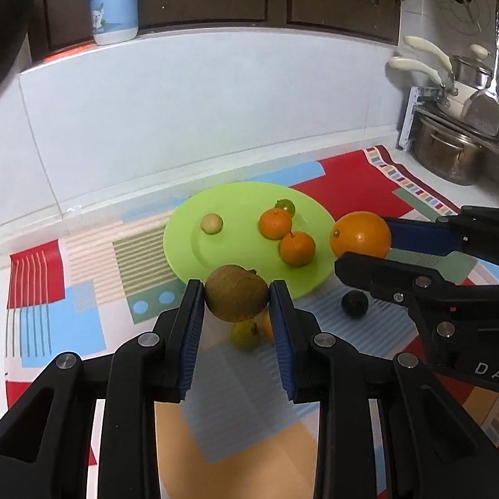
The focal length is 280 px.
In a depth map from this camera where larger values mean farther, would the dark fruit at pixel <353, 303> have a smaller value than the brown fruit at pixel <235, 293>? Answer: no
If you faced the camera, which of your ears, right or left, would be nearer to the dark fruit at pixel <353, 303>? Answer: left
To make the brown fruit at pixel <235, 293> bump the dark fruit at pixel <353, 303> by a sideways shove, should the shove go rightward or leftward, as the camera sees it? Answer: rightward
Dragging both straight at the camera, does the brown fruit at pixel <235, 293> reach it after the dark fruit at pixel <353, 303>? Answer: no
